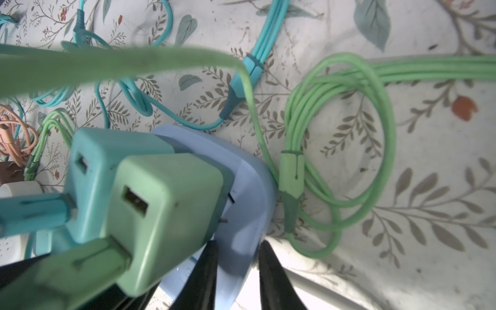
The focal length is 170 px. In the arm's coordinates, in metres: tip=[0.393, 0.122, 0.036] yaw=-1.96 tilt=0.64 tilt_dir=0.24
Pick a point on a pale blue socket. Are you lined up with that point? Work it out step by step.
Pale blue socket: pixel (241, 188)
Spot straight below the gripper: (237, 250)
Error right in the image ≈ 0.005 m
Error up in the image ≈ 0.033 m
Image right, in the arm's axes = (cos(yaw), sin(yaw)) = (cos(-1.96), sin(-1.96)) = (-0.379, -0.925)
Image up, in the arm's axes = (-sin(yaw), cos(yaw)) = (0.925, -0.379)
Move = error right · image right + error up · image up = 0.005 · (-0.379, -0.925) + 0.033 · (0.925, -0.379) = (0.029, -0.017) m
Goal = tip + move = (0.393, 0.122) + (0.029, -0.017) = (0.422, 0.105) m
Distance to move = √(0.029² + (-0.017)²) = 0.034 m
Lined up (within 0.02 m)? 0.034 ≥ 0.02, so no
